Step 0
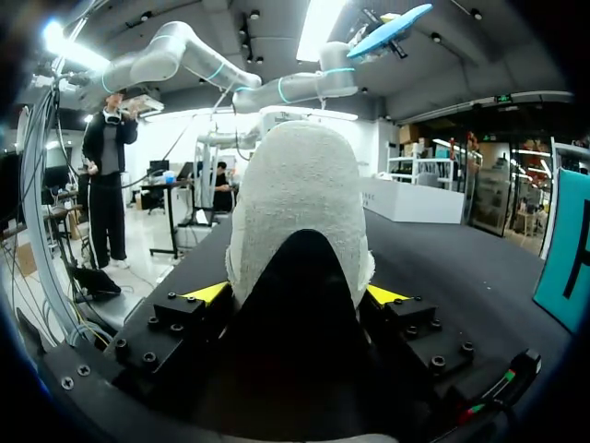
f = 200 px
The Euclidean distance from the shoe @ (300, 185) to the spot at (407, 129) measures 5.32 m.
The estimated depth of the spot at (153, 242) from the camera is 2.01 m.
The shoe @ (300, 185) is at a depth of 0.08 m.
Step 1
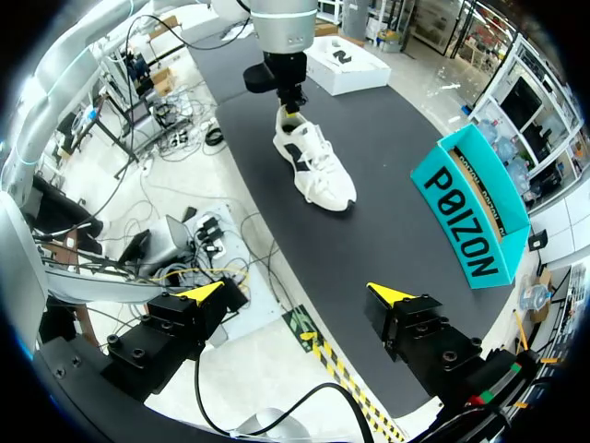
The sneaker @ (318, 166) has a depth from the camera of 0.41 m.
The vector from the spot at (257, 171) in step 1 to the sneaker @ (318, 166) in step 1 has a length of 0.17 m.
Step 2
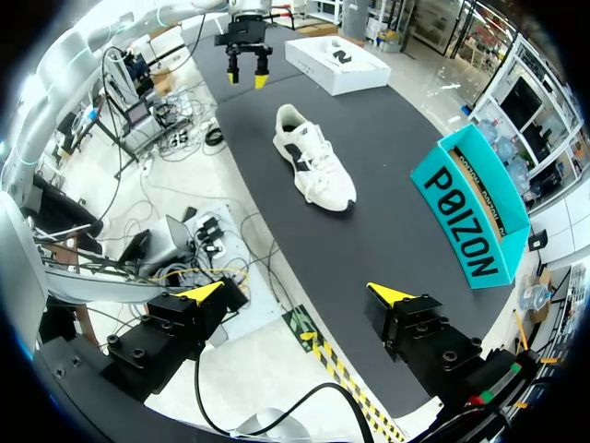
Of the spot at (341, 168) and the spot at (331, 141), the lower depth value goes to the spot at (341, 168).
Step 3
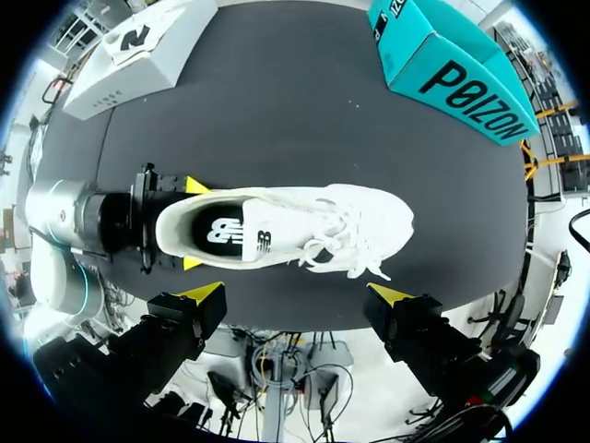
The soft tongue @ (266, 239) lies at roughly 0.14 m from the camera.
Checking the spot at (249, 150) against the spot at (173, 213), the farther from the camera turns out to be the spot at (249, 150).
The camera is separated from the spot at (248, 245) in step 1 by 1.20 m.
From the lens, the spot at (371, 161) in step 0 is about 4.91 m away.
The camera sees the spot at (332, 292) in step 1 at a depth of 0.40 m.
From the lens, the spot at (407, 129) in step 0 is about 4.02 m away.
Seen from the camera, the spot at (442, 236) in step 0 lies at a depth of 0.33 m.
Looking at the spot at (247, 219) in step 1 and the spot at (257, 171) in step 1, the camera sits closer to the spot at (257, 171) in step 1.
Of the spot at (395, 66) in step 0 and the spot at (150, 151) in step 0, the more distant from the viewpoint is the spot at (150, 151) in step 0.
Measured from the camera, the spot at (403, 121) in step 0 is 4.24 m away.
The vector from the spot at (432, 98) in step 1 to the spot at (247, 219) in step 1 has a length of 2.04 m.
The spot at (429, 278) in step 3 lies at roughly 0.27 m from the camera.
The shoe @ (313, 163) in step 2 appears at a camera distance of 0.41 m.
